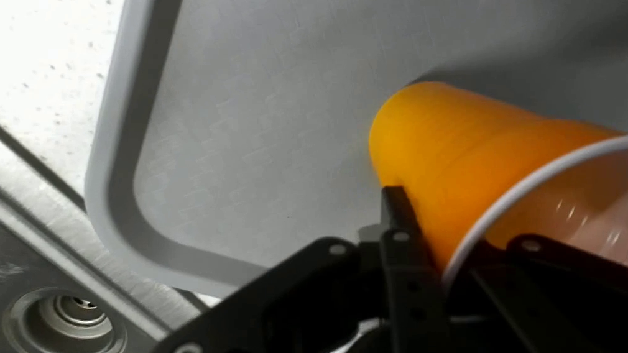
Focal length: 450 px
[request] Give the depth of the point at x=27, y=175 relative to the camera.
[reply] 247 mm
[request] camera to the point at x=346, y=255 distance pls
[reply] 118 mm
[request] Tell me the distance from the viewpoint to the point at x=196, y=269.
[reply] 266 mm
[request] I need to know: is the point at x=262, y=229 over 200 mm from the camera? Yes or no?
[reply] Yes
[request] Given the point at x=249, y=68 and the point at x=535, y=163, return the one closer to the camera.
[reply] The point at x=535, y=163
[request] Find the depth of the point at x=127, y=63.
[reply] 205 mm
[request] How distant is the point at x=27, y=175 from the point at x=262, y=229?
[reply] 129 mm
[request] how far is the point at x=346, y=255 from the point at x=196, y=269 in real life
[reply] 170 mm
